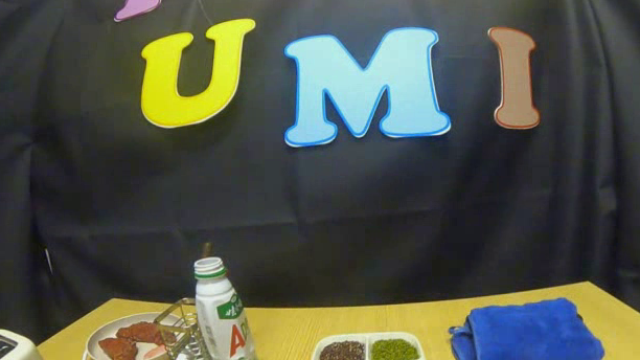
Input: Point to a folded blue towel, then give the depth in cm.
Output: (525, 343), 31.3 cm
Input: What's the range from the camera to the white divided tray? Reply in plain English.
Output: Around 40.7 cm.
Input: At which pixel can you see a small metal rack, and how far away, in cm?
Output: (185, 337), 42.9 cm
